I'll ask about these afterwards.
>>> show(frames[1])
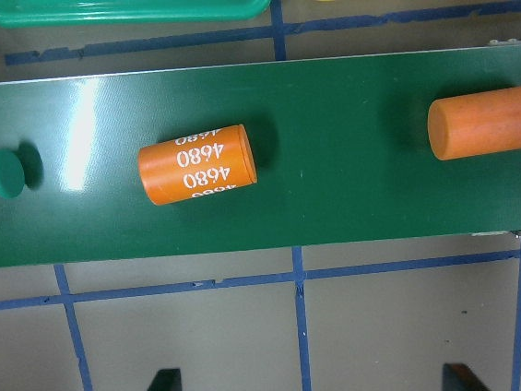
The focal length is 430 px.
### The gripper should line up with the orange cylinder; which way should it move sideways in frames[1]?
Right

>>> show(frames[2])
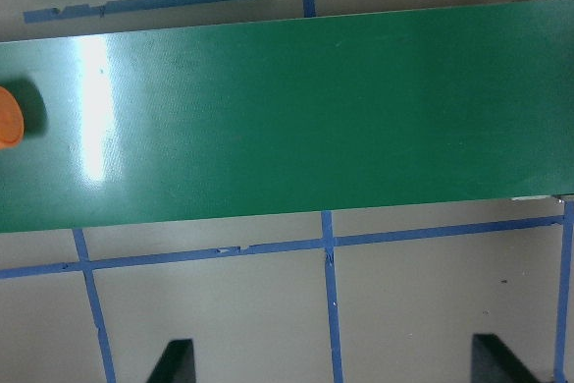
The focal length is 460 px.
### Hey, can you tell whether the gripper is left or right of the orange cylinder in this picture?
Right

